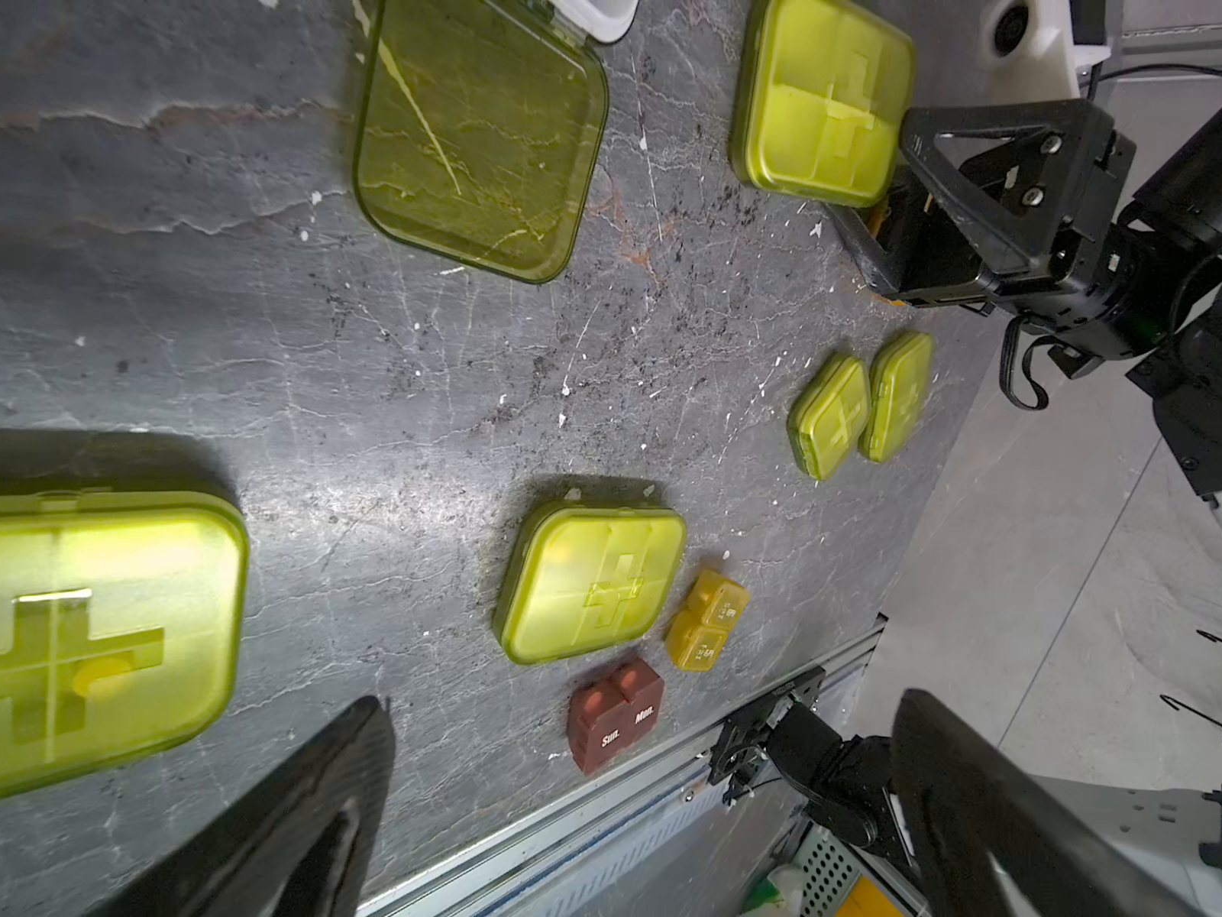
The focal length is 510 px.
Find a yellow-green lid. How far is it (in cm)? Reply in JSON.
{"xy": [75, 597], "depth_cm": 11.5}
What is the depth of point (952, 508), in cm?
72.8
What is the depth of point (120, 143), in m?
0.108
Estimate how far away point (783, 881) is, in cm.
79.2
